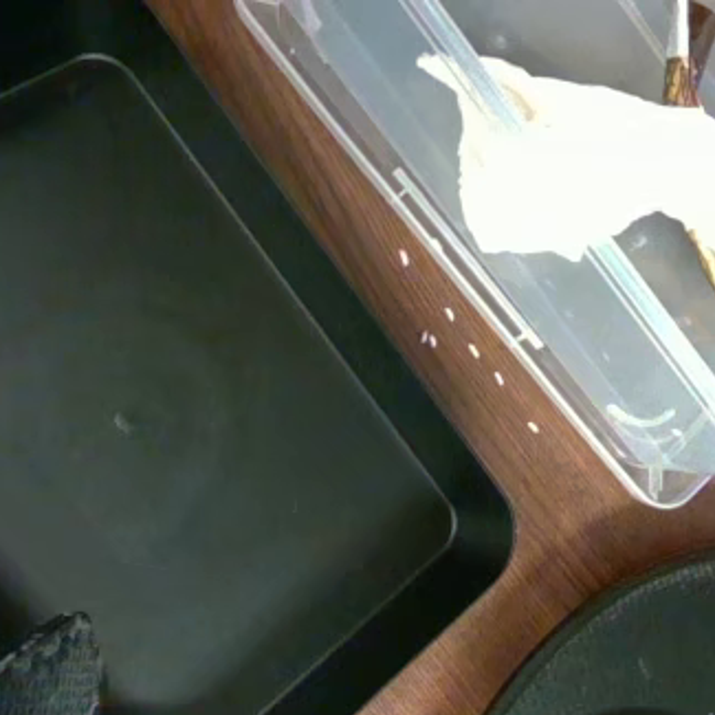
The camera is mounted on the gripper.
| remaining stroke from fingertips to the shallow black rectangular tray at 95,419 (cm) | 17.0 |
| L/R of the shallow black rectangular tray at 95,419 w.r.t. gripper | left |
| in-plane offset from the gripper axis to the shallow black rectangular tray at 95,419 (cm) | 13.6 left; 5.5 down |
